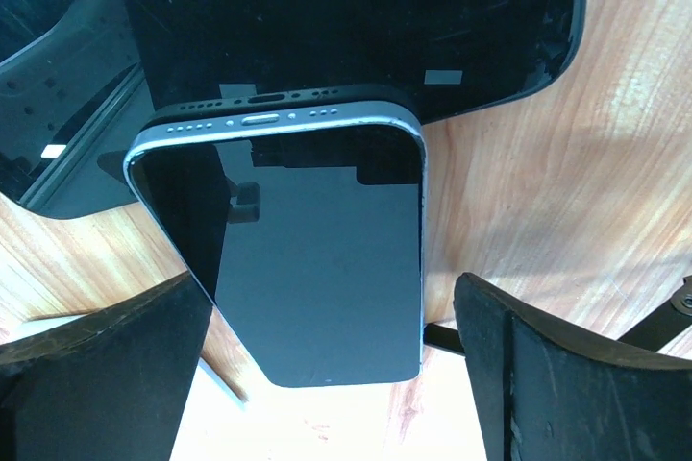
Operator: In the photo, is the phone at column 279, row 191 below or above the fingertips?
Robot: above
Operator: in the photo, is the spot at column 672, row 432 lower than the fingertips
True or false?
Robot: true
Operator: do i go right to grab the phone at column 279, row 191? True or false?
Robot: false
